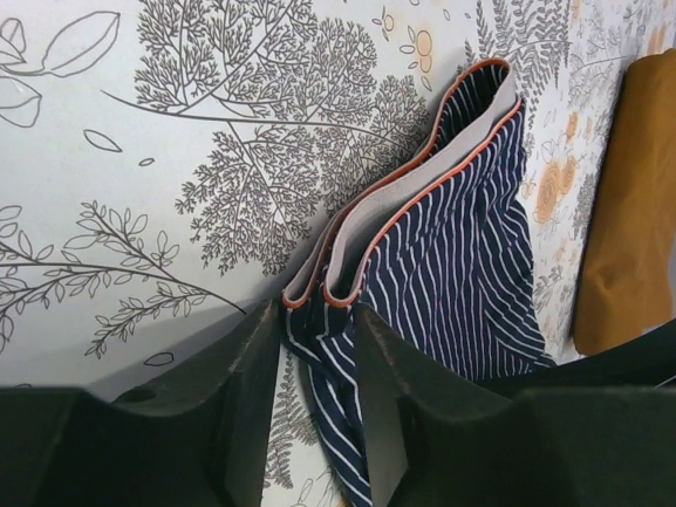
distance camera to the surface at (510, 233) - 26.1 cm
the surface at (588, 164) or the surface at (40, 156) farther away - the surface at (588, 164)
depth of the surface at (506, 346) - 29.7 cm
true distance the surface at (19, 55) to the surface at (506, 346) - 28.8 cm
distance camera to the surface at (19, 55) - 8.6 cm
